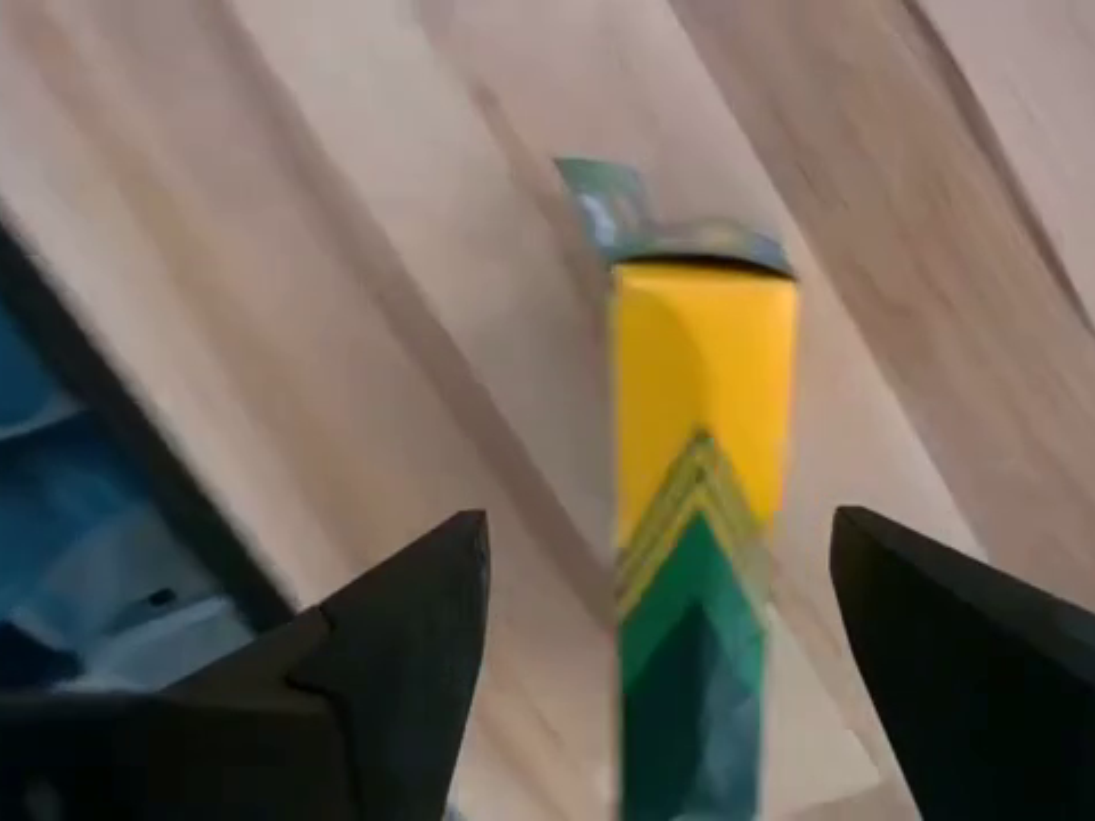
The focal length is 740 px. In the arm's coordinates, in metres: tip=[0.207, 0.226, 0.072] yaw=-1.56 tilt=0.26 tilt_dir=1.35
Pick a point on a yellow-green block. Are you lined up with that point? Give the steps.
Yellow-green block: at (701, 434)
Going straight down, the gripper lands at: (677, 523)
Gap right in the picture: about 0.002 m
Gap up in the picture: about 0.015 m
Picture right, in the arm's axes = (cos(yaw), sin(yaw)) = (cos(-1.56), sin(-1.56)) = (0.011, -1.000)
Picture up, in the arm's axes = (-sin(yaw), cos(yaw)) = (1.000, 0.011)
Move = gap right * picture right + gap up * picture up = 0.002 * (0.011, -1.000) + 0.015 * (1.000, 0.011) = (0.015, -0.002) m
New position = tip + move = (0.207, 0.226) + (0.015, -0.002) = (0.222, 0.224) m
Distance to move = sqrt(0.015^2 + (-0.002)^2) = 0.015 m
Lined up (within 0.02 m)? 0.015 < 0.02, so yes
